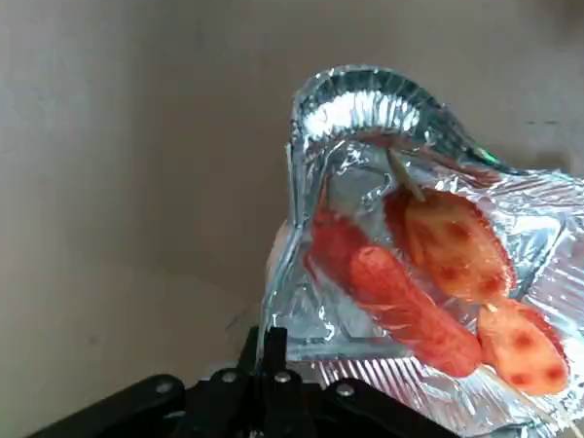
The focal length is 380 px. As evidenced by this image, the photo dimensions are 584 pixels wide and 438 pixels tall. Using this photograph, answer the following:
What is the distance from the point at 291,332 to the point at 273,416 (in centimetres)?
8.1

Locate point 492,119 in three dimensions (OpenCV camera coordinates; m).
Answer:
(0.101, -0.050, 0.191)

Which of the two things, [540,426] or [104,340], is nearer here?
[540,426]

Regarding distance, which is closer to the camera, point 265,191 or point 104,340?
point 265,191

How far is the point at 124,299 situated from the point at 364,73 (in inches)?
6.75

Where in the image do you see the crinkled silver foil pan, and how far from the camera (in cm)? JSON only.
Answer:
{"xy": [404, 376], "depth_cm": 16.7}

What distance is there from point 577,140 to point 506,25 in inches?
2.95

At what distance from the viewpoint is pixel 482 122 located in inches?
7.53

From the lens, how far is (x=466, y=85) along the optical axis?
18.4cm

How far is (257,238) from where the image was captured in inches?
8.04

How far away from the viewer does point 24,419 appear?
0.24 meters

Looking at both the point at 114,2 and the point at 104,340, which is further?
the point at 104,340

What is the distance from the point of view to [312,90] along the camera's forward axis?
0.494ft

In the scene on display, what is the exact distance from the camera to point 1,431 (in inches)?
9.38

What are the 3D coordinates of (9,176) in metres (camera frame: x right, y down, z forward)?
(-0.136, -0.020, 0.180)

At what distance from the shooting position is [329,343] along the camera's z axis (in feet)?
0.54

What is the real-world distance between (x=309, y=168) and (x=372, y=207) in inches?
1.34

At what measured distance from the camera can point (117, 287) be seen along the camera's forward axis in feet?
0.68
